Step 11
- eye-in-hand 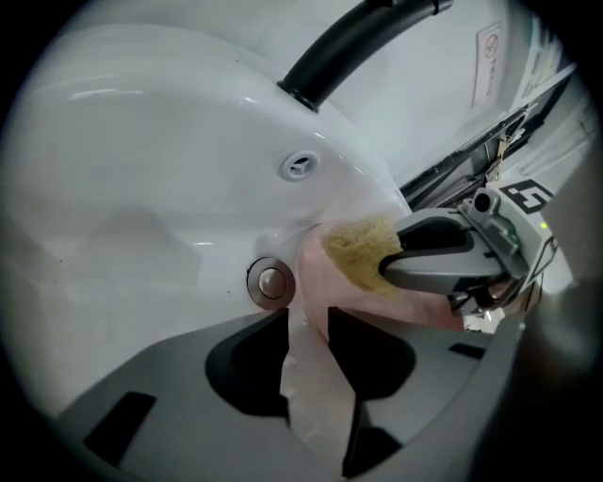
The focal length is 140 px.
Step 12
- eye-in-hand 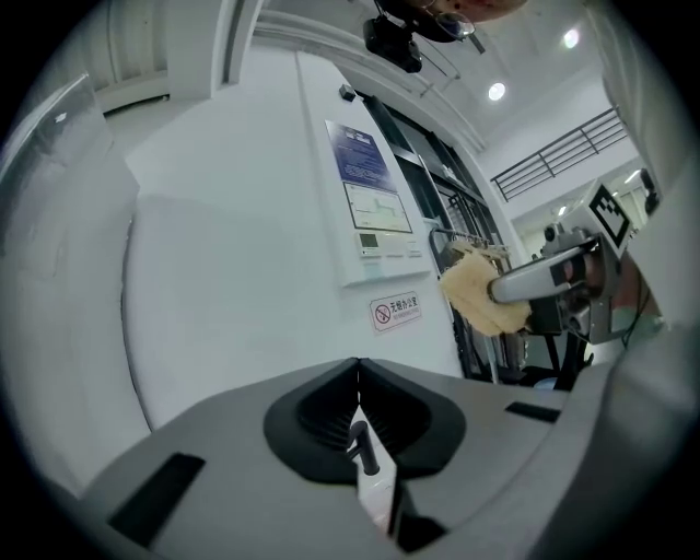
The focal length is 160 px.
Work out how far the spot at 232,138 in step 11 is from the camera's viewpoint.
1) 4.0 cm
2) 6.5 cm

2

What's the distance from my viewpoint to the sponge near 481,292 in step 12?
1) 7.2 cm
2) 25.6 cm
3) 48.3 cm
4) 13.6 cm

4

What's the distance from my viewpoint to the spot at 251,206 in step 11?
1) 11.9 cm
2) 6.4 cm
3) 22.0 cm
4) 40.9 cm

1

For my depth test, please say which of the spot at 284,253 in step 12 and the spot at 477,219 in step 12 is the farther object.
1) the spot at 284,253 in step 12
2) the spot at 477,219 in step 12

2

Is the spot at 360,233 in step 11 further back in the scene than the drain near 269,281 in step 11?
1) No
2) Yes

1

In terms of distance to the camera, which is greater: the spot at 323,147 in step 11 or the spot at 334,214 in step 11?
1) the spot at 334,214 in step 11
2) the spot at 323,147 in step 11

1

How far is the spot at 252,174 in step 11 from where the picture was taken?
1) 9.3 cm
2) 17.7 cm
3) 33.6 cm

1

